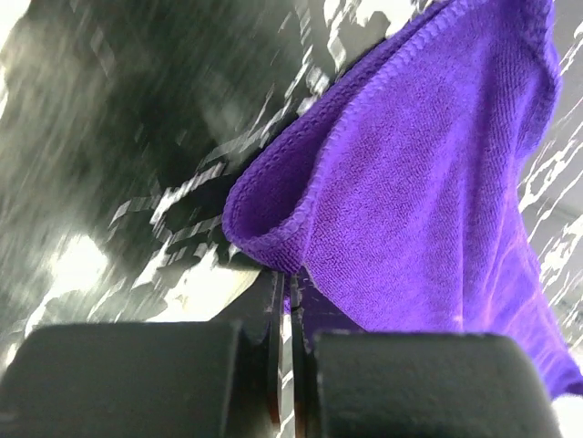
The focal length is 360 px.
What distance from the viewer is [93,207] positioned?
0.11 m

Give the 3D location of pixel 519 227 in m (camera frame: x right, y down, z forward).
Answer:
(0.144, 0.003, 0.223)

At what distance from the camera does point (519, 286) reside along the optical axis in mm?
256

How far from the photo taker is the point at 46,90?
0.296 ft

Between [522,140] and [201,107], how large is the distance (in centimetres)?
15.9

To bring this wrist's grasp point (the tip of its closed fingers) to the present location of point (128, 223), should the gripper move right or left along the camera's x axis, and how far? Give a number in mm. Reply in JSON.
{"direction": "left", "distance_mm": 52}

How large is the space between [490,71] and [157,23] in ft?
0.44

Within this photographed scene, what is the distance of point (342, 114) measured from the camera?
0.13 meters

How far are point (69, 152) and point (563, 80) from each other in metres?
0.23

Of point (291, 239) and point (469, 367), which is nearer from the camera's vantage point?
point (469, 367)

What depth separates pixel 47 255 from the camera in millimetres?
109

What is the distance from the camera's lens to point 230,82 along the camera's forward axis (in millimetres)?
110

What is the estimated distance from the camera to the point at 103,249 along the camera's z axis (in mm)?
116

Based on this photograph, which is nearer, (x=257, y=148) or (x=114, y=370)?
(x=114, y=370)

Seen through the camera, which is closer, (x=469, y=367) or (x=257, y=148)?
(x=469, y=367)

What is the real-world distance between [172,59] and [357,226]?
3.86 inches

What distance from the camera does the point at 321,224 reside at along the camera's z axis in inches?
5.76

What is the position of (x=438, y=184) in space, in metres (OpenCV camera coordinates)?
(0.069, -0.018, 0.169)

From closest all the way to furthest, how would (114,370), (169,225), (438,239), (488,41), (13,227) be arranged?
(114,370)
(13,227)
(169,225)
(488,41)
(438,239)

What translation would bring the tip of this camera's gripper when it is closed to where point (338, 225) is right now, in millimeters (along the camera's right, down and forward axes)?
(21, -18, 3)

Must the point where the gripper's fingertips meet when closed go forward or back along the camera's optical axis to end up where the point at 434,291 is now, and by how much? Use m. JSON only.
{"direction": "forward", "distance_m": 0.055}

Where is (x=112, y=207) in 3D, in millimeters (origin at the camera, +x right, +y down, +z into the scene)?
(-57, -5, 111)

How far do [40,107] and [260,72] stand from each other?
0.203 feet

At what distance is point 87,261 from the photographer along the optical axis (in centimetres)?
11.5

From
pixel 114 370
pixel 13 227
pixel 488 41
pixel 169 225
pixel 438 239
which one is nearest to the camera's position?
pixel 114 370

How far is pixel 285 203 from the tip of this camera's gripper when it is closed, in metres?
0.03

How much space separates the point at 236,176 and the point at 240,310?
5.3cm
